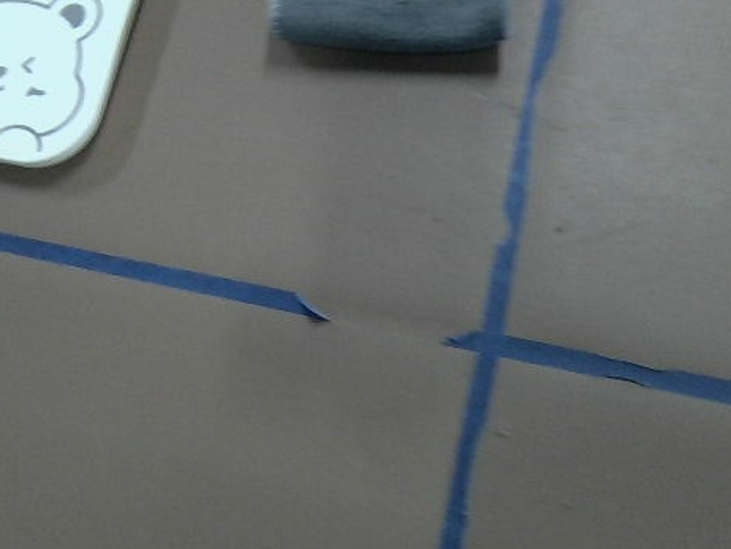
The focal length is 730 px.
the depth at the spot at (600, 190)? ~33.9 centimeters
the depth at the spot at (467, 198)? ~34.6 centimeters
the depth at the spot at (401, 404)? ~32.3 centimeters
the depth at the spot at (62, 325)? ~35.2 centimeters
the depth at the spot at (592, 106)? ~35.1 centimeters
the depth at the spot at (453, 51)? ~35.6 centimeters
